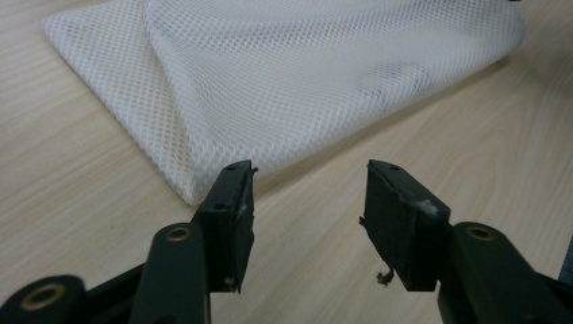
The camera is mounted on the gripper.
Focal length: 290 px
point-to-point distance the spot at 512,173–the spot at 372,110 (millimetres) = 108
nearer the camera, the spot at 175,189 or the spot at 512,173 = spot at 175,189
the spot at 489,169 or the spot at 212,191 farther away = spot at 489,169
